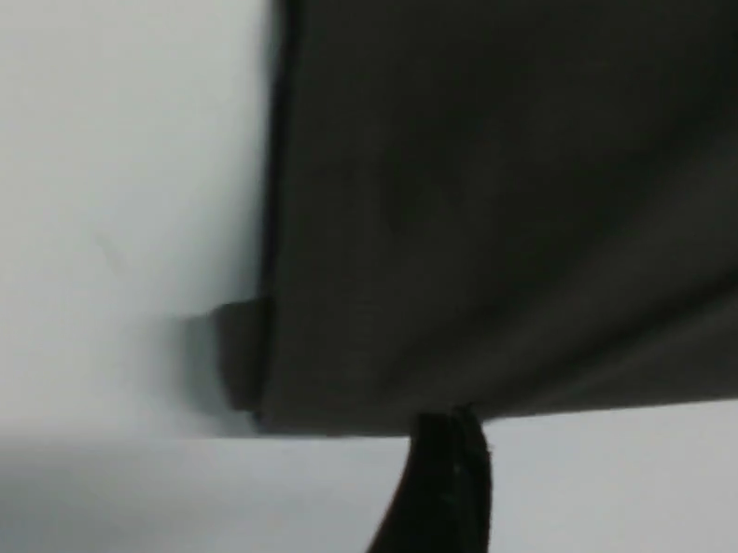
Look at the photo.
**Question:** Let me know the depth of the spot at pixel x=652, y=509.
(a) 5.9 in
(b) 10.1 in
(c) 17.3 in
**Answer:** b

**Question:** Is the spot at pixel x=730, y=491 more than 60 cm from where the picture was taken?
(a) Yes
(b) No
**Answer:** b

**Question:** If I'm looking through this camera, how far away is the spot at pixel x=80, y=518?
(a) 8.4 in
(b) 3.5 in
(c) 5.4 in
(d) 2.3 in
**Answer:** a

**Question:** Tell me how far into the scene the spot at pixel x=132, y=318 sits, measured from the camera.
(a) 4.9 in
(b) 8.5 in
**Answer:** b

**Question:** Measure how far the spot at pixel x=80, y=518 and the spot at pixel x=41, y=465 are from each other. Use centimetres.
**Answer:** 1.7 cm

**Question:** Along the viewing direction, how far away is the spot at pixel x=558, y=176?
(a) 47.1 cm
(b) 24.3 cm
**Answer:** b

